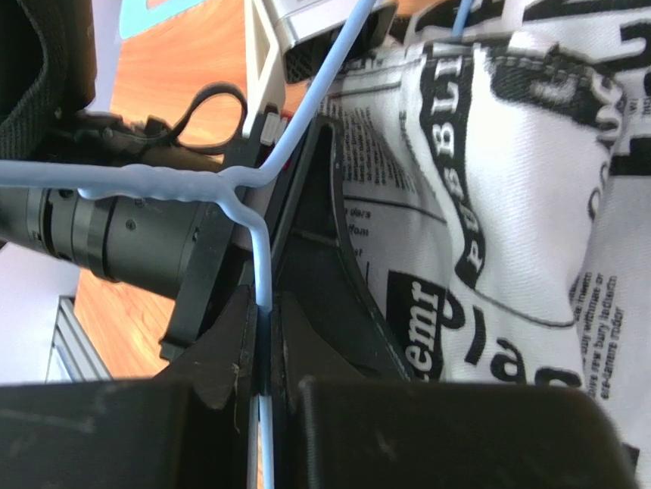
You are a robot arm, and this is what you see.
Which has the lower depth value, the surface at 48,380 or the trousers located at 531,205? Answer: The trousers located at 531,205, by the look of it.
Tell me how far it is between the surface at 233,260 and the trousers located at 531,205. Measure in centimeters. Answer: Straight line: 9.3 cm.
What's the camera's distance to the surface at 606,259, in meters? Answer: 0.171 m, roughly.
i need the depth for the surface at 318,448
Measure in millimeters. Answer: 33 mm or so.
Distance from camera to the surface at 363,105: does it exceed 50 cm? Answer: No.
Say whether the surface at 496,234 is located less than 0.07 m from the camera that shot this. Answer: No.
